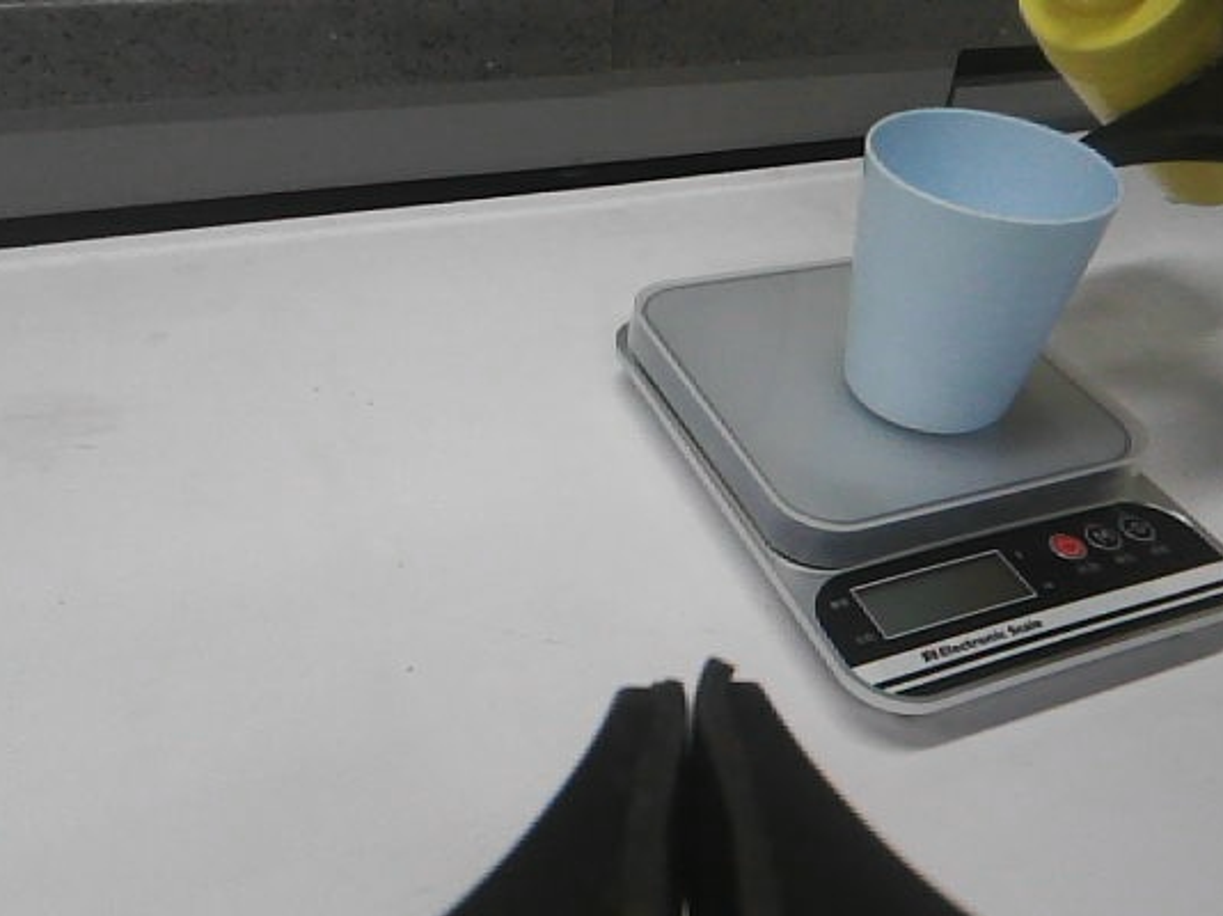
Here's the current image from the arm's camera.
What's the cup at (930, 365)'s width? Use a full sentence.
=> The cup at (930, 365) is approximately 6.6 cm in width.
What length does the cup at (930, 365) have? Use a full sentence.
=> The longest side of the cup at (930, 365) is approximately 10.0 cm.
